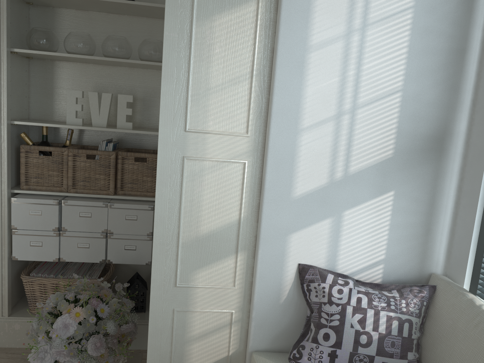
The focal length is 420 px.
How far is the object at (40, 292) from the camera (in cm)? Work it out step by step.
Edges: (33, 276), (33, 313)
Actual size ≈ 23.8 cm
Size in the image = 313 - 276 = 37 px
Depth = focal length * actual size / size in the image = 420 * 23.8 / 37 = 270.2 cm
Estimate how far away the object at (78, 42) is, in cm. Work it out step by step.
Edges: (63, 43), (95, 43)
Actual size ≈ 19.1 cm
Size in the image = 95 - 63 = 32 px
Depth = focal length * actual size / size in the image = 420 * 19.1 / 32 = 250.7 cm
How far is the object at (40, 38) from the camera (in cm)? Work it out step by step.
Edges: (26, 40), (58, 40)
Actual size ≈ 19.3 cm
Size in the image = 58 - 26 = 32 px
Depth = focal length * actual size / size in the image = 420 * 19.3 / 32 = 253.3 cm
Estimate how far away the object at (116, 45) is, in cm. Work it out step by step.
Edges: (101, 47), (131, 47)
Actual size ≈ 18.6 cm
Size in the image = 131 - 101 = 30 px
Depth = focal length * actual size / size in the image = 420 * 18.6 / 30 = 260.4 cm
